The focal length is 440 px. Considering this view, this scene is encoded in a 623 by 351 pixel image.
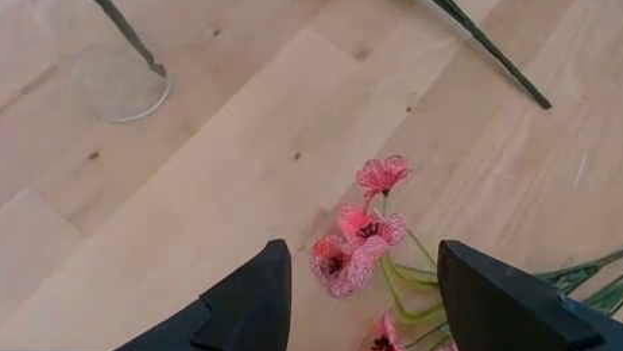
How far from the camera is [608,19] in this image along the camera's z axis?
1.164 ft

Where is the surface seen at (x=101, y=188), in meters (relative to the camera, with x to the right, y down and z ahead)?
(-0.120, 0.008, 0.252)

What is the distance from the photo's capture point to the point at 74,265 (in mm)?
237

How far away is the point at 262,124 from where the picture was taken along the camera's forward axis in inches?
10.99

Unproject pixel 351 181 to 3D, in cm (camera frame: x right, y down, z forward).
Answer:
(2.5, 0.4, 27.5)

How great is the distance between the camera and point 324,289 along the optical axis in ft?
0.821

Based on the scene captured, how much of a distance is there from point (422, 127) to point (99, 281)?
0.716ft

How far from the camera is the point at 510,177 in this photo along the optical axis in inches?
11.48

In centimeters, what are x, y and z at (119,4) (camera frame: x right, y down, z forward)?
(-12.6, -11.2, 29.3)

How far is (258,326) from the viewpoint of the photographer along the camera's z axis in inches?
2.92

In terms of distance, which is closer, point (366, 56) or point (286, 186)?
point (286, 186)

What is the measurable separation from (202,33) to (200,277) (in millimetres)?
160

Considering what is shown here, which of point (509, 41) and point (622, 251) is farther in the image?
point (509, 41)

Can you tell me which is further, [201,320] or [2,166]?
[2,166]

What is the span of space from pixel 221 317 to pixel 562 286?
0.270m

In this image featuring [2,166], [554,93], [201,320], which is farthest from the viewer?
[554,93]

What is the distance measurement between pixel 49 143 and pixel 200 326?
23.8 cm

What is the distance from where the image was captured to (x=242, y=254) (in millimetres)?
251

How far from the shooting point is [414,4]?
330 millimetres

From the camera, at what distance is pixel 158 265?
0.242m

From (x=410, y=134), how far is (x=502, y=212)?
0.079m

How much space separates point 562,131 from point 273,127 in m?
0.208

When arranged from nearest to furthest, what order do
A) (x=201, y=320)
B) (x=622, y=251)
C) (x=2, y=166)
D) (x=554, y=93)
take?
(x=201, y=320), (x=2, y=166), (x=622, y=251), (x=554, y=93)
